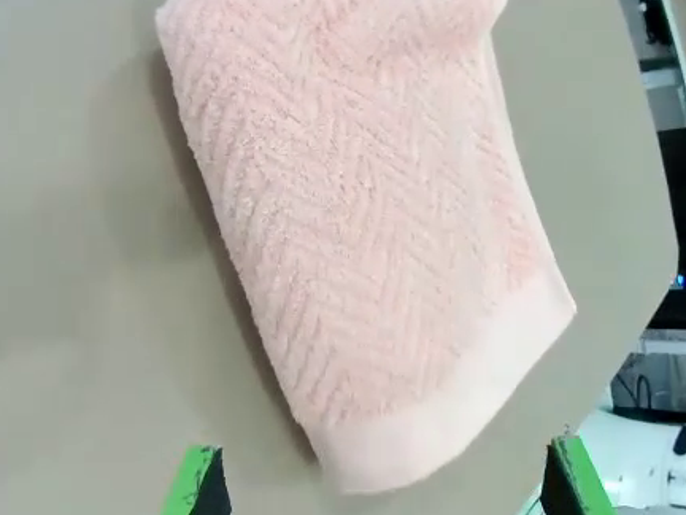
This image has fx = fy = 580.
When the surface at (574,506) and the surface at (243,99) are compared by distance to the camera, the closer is the surface at (574,506).
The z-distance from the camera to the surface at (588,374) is 51.5 cm.
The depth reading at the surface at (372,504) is 31.9 cm.
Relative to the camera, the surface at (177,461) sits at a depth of 24.2 cm.
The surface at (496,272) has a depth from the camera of 30.6 cm.
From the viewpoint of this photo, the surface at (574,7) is 56.4 cm away.
